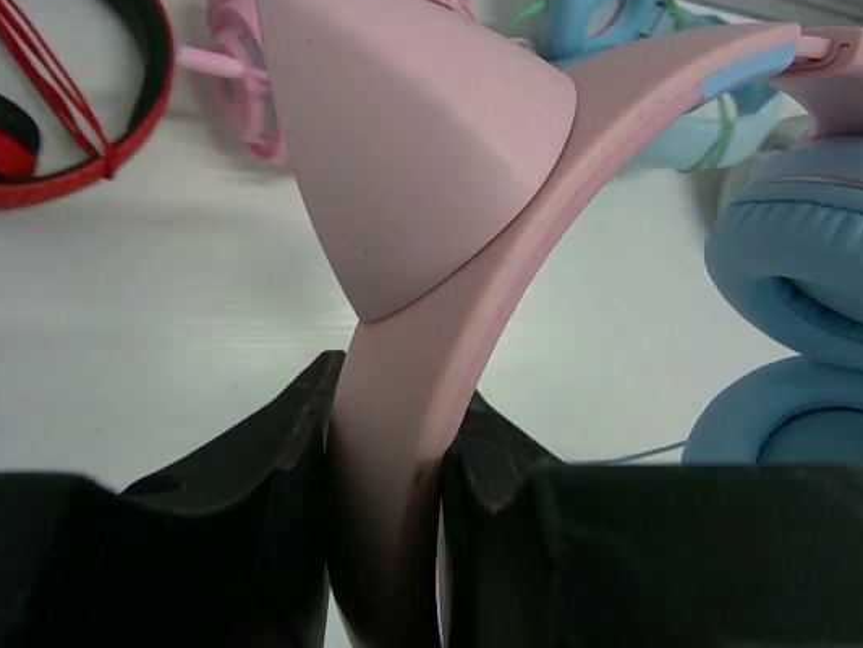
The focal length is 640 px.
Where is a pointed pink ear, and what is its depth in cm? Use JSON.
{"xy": [426, 127], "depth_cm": 8.2}
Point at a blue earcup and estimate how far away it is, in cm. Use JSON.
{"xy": [815, 253], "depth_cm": 13.7}
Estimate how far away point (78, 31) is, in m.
0.394
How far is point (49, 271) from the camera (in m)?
0.384
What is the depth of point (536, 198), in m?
0.082
